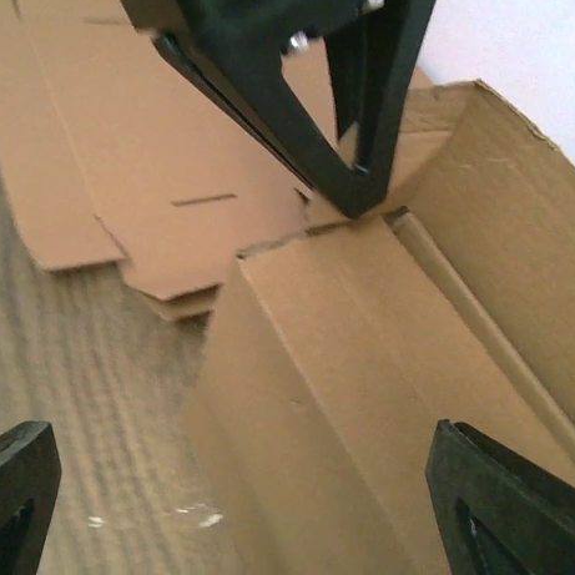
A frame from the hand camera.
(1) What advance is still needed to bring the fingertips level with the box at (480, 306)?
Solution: 7.2 centimetres
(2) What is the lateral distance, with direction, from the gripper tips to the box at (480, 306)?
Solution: right by 7.9 centimetres
